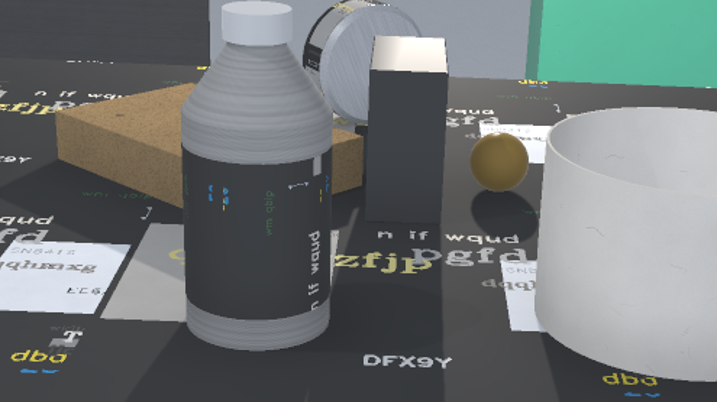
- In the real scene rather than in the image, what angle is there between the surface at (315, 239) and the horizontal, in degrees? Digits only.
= 90
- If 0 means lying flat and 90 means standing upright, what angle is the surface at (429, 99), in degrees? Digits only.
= 90
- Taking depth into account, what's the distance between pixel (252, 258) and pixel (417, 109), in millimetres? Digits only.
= 185
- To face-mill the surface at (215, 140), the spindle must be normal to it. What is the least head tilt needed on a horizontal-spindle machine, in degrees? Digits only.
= 0
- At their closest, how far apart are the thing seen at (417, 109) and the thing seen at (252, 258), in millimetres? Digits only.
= 109
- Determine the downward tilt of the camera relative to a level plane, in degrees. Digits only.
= 20
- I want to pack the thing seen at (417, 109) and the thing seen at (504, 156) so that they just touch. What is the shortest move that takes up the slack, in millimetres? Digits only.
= 18
